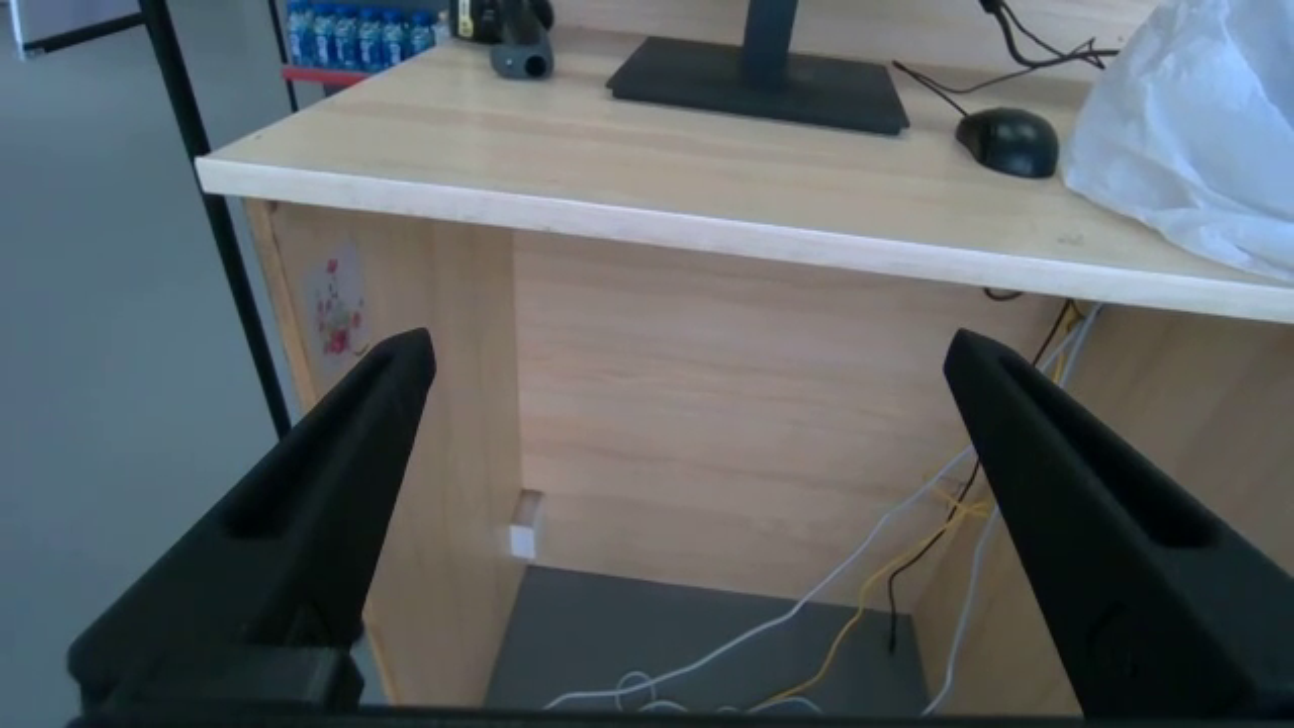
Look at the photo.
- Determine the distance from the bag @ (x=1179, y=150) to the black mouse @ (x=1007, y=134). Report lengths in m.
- approximately 0.104 metres
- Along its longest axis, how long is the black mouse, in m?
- approximately 0.069 metres
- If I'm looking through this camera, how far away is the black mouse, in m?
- approximately 0.439 metres
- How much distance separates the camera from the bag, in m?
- approximately 0.355 metres
